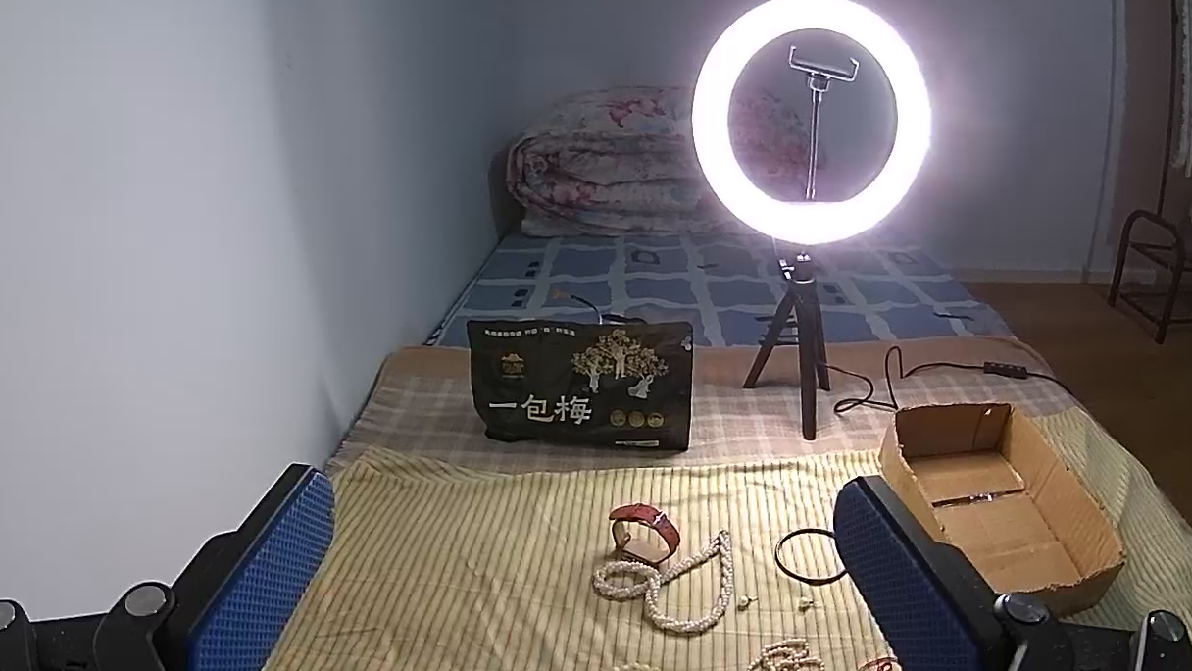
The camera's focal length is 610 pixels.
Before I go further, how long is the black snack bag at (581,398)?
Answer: 24.3 cm
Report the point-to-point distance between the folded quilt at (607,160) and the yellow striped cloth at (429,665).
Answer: 116.5 cm
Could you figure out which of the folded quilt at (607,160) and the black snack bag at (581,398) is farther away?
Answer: the folded quilt
